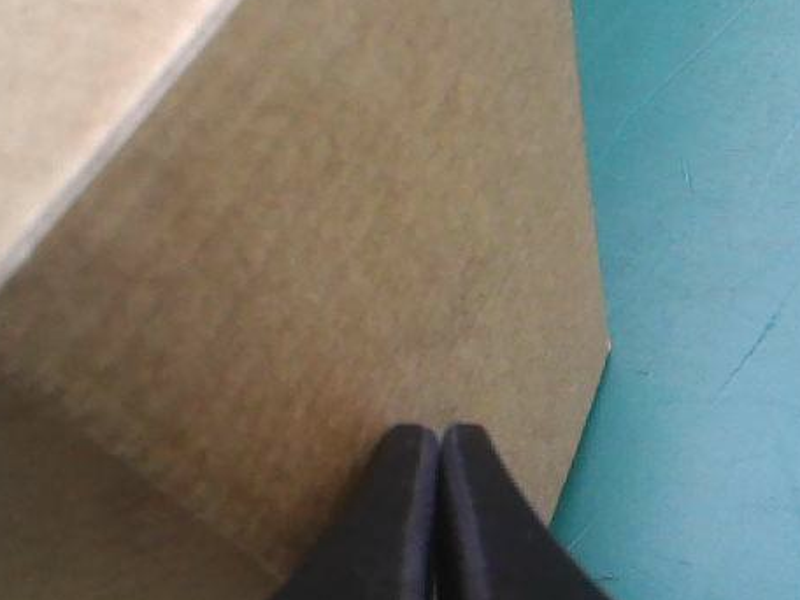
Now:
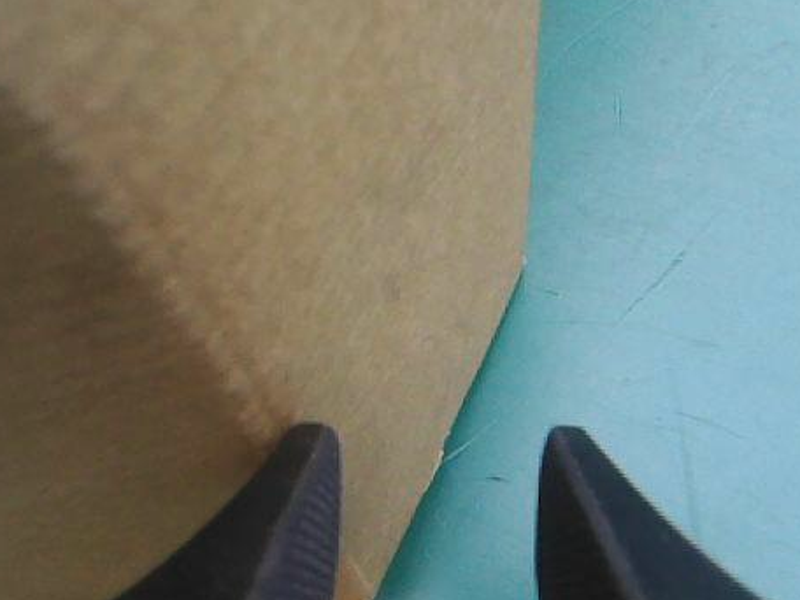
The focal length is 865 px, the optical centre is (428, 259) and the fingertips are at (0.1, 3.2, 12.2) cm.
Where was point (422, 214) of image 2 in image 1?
[474, 343]
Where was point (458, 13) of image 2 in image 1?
[485, 156]
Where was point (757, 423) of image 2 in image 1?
out of view
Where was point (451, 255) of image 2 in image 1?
[517, 368]
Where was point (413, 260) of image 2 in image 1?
[471, 388]
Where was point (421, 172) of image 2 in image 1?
[467, 306]
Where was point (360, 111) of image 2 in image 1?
[385, 277]
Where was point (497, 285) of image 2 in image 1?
[578, 379]
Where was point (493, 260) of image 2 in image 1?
[569, 358]
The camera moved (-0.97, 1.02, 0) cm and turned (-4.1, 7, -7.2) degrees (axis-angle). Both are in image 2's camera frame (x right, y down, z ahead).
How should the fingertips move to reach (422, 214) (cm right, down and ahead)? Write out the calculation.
Match in image 1: (474, 343)
Lens distortion: small
With the camera's turn undone = (474, 343) rotated by (4.1, -7, 7.2) degrees = (361, 279)
Shift in y = 279 - 214 = 65 px
Pixels from centre = 279 - 259 = 20 px
Depth = (focal length · move down - pixels from centre · move ahead) / shift = (865 · 1.02 - 20 · 0) / 65 = (882.3 - 0) / 65 = 882.3 / 65 = 13.6 cm
Right of the camera = (x - centre x) · depth / focal length = (422 - 428) · 13.6 / 865 = -0.1 cm
Down from the camera = (y - centre y) · depth / focal length = (214 - 259) · 13.6 / 865 = -0.7 cm
Offset = (right, down, depth) - fingertips = (-0.1, -0.7, 13.6) - (0.1, 3.2, 12.2) = (-0.2, -3.9, 1.4) cm
Between the fingers? no
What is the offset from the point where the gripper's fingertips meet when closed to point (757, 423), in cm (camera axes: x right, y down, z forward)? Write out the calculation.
Match in image 1: out of view, so can't triangulate
Depth ≈ 23.0 cm
Right of the camera = (x - centre x) · depth / focal length = (757 - 428) · 23.0 / 865 = 8.7 cm
Down from the camera = (y - centre y) · depth / focal length = (423 - 259) · 23.0 / 865 = 4.4 cm
Offset = (right, down, depth) - fingertips = (8.7, 4.4, 23.0) - (0.1, 3.2, 12.2) = (8.6, 1.2, 10.8) cm
Between the fingers? no
